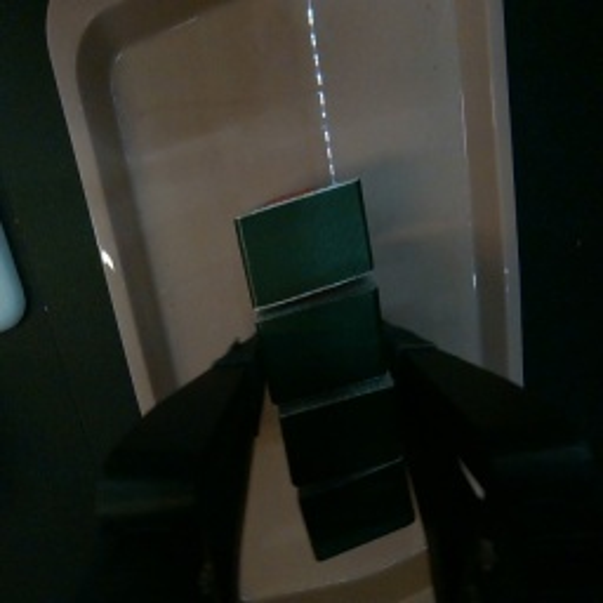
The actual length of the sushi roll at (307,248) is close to 4 cm.
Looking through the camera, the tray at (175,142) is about 14 cm away.
